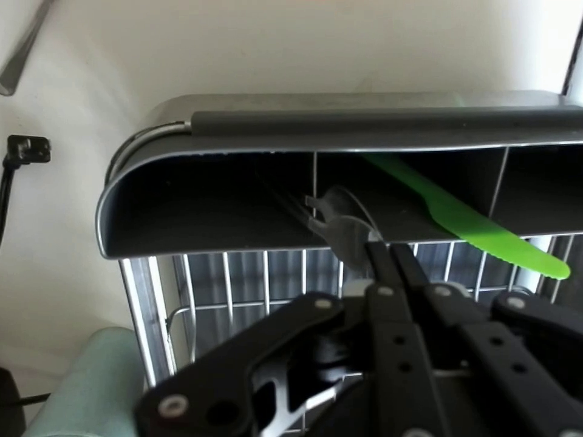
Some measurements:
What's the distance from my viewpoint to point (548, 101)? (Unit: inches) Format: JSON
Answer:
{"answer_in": 10}
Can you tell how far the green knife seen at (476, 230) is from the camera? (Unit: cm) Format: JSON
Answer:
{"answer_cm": 23}
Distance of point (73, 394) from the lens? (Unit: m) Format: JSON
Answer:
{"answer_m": 0.35}
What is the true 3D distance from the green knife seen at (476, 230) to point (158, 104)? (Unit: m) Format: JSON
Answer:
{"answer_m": 0.24}
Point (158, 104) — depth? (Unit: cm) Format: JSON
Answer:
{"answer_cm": 34}
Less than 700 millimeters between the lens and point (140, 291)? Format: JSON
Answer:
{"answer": true}
